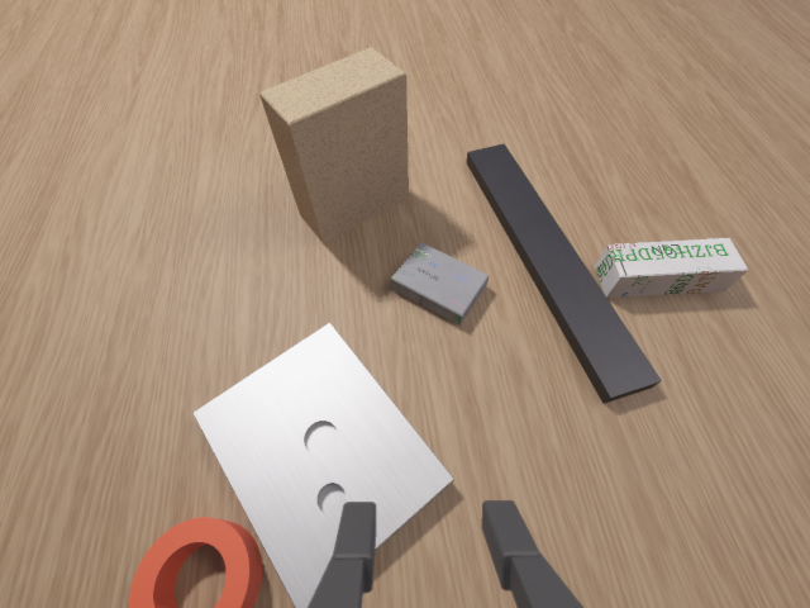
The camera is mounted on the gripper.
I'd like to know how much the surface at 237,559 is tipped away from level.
0 degrees.
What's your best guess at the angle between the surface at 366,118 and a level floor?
90 degrees.
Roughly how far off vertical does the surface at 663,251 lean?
90 degrees.
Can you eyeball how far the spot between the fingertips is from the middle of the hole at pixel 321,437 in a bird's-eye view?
7.1 cm.
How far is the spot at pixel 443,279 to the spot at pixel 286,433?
13.5 cm.
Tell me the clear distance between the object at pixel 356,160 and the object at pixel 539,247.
5.9 cm.
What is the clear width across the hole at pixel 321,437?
1.9 cm.
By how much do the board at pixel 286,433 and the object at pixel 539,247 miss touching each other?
10.0 cm.
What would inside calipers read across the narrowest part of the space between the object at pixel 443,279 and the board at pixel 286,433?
5.0 cm.
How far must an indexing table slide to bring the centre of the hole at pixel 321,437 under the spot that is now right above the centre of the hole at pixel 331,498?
3.1 cm.
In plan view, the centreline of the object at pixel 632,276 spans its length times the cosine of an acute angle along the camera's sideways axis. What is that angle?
3 degrees.
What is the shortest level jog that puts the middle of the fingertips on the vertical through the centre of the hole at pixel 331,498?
4.9 cm.
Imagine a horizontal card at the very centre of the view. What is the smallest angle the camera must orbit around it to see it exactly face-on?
31 degrees.
